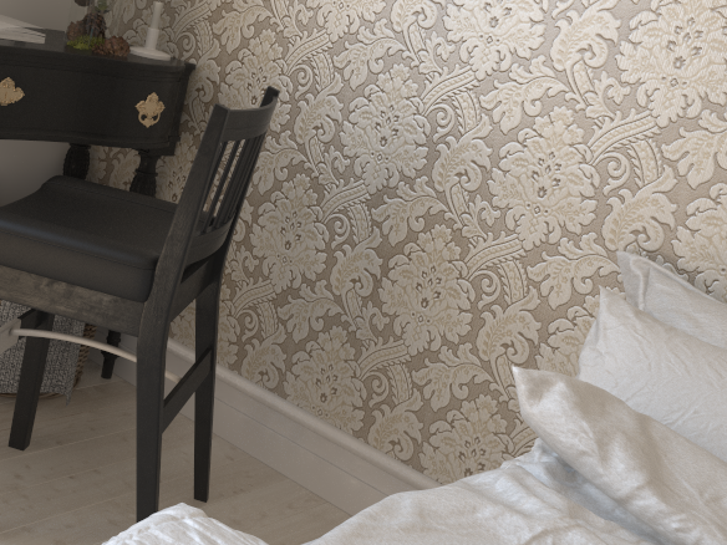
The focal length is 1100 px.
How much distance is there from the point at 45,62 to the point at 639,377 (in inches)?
51.8

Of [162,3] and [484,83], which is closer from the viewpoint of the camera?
[484,83]

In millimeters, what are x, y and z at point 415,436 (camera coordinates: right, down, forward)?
(103, 331, 2302)

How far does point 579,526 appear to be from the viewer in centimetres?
136

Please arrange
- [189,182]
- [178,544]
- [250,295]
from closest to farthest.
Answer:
1. [178,544]
2. [189,182]
3. [250,295]

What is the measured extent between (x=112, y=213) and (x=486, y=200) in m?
0.72

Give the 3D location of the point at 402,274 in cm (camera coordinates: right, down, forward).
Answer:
(8, 0, 229)

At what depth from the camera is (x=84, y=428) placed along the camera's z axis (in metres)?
2.47

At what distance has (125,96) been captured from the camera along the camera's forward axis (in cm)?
234

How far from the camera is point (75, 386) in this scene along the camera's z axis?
2.64 metres

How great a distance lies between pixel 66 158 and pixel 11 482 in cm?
93

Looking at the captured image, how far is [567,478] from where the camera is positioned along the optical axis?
61.5 inches

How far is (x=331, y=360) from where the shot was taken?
94.9 inches

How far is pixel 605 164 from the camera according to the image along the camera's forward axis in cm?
202

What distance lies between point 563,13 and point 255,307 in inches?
38.1

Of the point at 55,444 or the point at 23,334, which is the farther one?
the point at 55,444

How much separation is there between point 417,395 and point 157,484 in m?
0.63

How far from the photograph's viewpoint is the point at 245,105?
2501mm

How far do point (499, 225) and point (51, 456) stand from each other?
104 centimetres

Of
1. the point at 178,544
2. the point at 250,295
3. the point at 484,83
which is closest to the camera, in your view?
the point at 178,544

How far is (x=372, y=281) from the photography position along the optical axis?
2.33 meters

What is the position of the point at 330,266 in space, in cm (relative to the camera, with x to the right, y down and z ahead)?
(-7, -1, 239)

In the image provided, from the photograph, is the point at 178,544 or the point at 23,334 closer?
the point at 178,544
